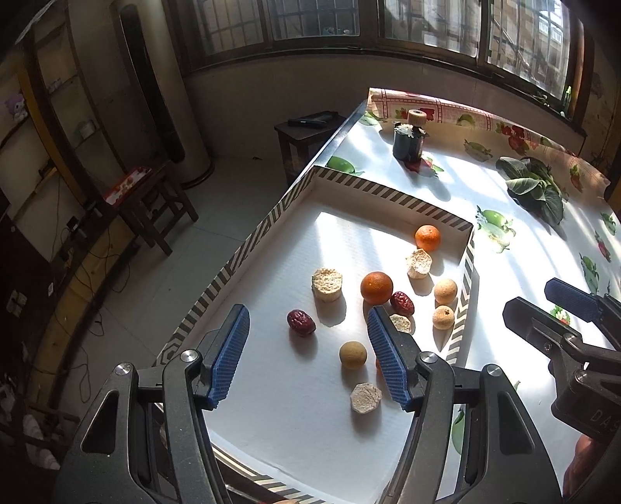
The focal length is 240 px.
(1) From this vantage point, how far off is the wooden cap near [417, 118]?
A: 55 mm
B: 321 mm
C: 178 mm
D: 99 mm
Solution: B
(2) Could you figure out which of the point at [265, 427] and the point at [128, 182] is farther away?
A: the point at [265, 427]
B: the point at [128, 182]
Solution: B
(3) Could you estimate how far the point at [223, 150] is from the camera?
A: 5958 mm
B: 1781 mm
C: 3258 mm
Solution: B
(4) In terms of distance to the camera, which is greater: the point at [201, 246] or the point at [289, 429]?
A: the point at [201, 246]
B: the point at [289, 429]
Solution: A
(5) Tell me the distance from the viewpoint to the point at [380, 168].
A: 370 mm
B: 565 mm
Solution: A
